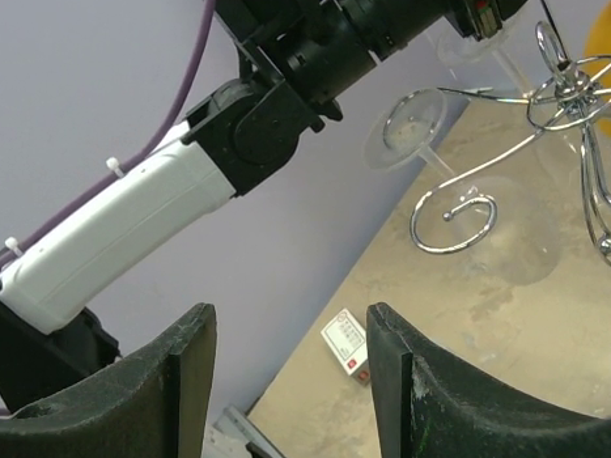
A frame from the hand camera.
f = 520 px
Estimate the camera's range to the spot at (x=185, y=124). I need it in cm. 36.7 centimeters from the camera.
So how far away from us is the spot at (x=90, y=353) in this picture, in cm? Approximately 40.9 centimeters.
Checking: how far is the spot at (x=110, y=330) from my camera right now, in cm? Its depth is about 74.0 centimeters.
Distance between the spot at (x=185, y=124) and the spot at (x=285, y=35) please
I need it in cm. That's roughly 9.2 centimeters.
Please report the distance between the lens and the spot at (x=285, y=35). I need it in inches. About 13.7 inches.
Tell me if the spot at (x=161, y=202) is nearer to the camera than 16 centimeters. No.
